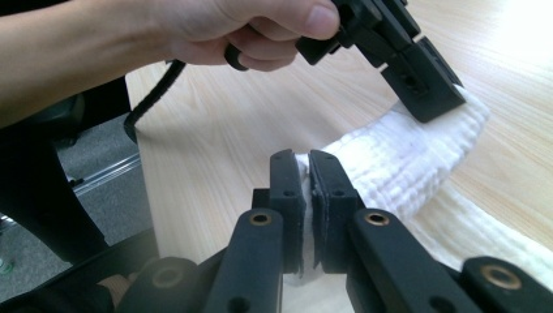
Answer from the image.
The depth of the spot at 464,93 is 141mm.
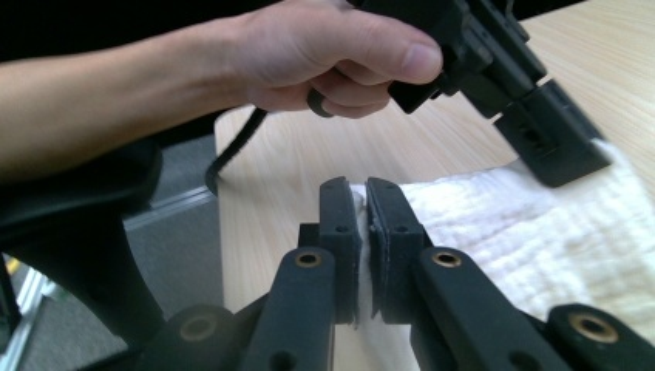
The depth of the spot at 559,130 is 134mm.
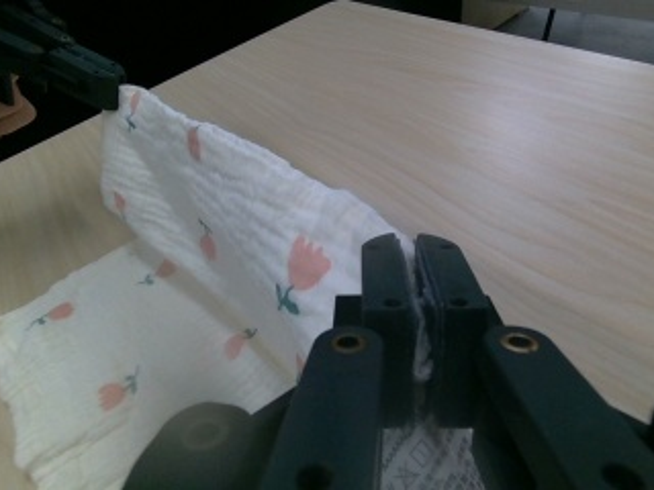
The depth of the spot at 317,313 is 126mm.
